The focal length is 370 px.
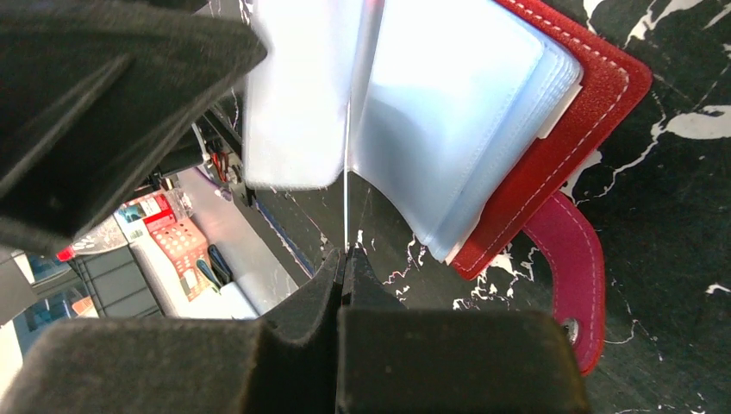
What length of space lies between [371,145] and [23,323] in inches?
125.15

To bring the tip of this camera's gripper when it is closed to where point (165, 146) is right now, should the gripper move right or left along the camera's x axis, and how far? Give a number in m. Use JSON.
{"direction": "left", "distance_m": 0.052}

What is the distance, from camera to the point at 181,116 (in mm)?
111

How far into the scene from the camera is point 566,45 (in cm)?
9.5

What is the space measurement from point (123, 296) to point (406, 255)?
253.3cm

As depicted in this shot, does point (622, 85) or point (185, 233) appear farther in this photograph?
point (185, 233)

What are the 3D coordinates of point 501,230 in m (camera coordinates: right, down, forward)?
(0.048, 0.007, 0.133)

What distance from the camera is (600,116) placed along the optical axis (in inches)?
3.73

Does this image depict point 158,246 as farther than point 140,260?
No

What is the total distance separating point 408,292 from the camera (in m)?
0.22

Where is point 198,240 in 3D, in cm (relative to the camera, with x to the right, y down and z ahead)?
(-33.6, 5.9, 74.8)

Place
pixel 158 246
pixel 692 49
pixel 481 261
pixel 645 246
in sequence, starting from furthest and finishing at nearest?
pixel 158 246 → pixel 481 261 → pixel 645 246 → pixel 692 49

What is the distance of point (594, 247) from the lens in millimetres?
108

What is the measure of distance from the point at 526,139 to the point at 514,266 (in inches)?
2.32

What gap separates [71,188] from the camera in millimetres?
107

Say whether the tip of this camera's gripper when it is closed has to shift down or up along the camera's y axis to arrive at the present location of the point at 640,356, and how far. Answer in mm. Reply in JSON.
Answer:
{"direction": "down", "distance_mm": 30}

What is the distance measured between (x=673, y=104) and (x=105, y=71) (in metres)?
0.14

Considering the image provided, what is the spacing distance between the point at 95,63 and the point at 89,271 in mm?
2765

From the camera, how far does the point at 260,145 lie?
0.14 metres

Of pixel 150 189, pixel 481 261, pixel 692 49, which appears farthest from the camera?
pixel 150 189

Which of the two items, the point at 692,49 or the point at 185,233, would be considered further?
the point at 185,233

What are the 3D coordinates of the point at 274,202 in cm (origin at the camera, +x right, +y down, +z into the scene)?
(-8.4, -0.8, 34.4)

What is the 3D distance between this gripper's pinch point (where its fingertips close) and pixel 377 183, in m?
0.04

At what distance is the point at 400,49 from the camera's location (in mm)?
126

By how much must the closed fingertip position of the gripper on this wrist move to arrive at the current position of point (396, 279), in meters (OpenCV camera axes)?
(0.026, 0.023, 0.072)

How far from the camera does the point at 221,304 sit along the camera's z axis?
0.76 metres

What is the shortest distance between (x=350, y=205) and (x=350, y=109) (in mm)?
87
